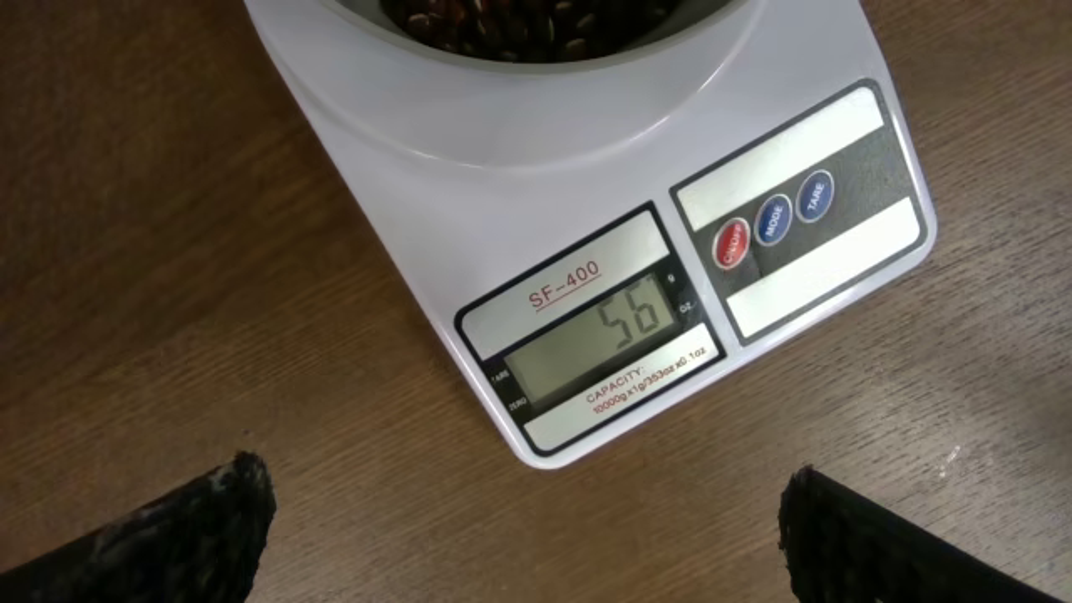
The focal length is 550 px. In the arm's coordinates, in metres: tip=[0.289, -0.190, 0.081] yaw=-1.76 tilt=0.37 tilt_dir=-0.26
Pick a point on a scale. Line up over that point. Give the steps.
Scale: pixel (639, 206)
Going straight down, the gripper lands at: (526, 392)
Error right in the picture: about 0.032 m
Error up in the picture: about 0.056 m
Picture right, in the arm's axes = (cos(yaw), sin(yaw)) = (cos(-1.76), sin(-1.76)) = (-0.188, -0.982)
Picture up, in the arm's axes = (-sin(yaw), cos(yaw)) = (0.982, -0.188)
Move = error right * picture right + error up * picture up = 0.032 * (-0.188, -0.982) + 0.056 * (0.982, -0.188) = (0.049, -0.042) m
Goal = tip + move = (0.289, -0.190) + (0.049, -0.042) = (0.338, -0.232) m
Distance to move = sqrt(0.049^2 + (-0.042)^2) = 0.065 m
Lined up before moving (within 0.02 m)? 0.065 >= 0.02, so no
